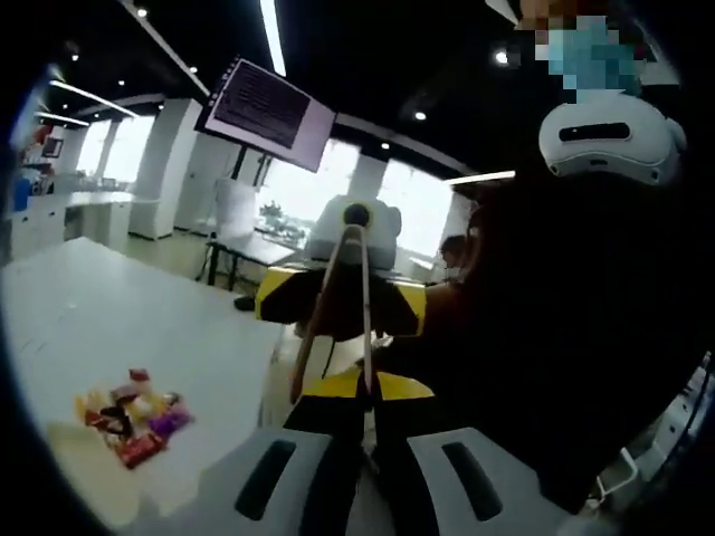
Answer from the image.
Query: Relative to the camera, is the spot at pixel (197, 254) nearer than the spot at pixel (412, 169)?
Result: Yes
Query: Relative to the camera, is the spot at pixel (398, 194) nearer than the spot at pixel (254, 395)?
Result: No
Query: Relative to the camera, is the spot at pixel (419, 158) nearer than the spot at pixel (418, 307)?
Result: No
Query: Determine the distance from the spot at pixel (418, 307) to the spot at pixel (364, 159). Use metres. Leave out the unit.
Result: 4.60
Query: Please report the distance between the lens and the spot at pixel (364, 159). Use metres. Leave out the unit.
Result: 4.16
